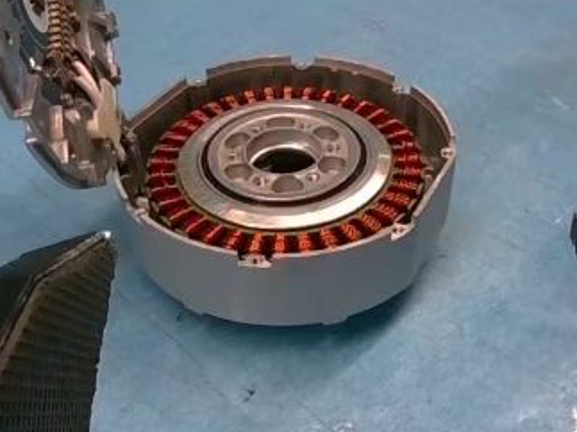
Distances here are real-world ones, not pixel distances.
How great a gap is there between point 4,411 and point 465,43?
0.31m

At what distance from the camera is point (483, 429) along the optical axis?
0.19 meters

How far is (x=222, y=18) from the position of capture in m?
0.36

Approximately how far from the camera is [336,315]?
7.51 inches

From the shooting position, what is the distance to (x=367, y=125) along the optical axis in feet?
0.72

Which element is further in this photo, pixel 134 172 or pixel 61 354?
pixel 134 172

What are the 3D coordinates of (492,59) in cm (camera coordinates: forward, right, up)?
(32.8, 9.6, 7.4)

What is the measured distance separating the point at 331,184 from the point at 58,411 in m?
0.13

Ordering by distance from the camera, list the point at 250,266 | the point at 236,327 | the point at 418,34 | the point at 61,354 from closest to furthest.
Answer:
the point at 61,354, the point at 250,266, the point at 236,327, the point at 418,34

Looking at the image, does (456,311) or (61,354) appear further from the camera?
(456,311)

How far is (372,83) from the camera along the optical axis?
9.14 inches

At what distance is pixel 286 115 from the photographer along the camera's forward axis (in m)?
0.22

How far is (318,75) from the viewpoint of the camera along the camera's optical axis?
23.9 centimetres

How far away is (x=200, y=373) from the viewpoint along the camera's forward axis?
0.648 feet

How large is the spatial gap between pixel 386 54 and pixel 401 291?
0.15 m

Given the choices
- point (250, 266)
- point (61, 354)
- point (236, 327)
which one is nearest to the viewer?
point (61, 354)

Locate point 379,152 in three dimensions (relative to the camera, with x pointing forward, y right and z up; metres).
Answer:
(0.210, 0.027, 0.019)

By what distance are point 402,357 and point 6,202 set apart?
0.15 m

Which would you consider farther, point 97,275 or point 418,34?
point 418,34

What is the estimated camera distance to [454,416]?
19.0 cm

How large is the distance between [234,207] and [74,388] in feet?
0.36

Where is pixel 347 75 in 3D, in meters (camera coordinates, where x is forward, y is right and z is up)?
(0.235, 0.020, 0.047)

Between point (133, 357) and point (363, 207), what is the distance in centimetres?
7.7
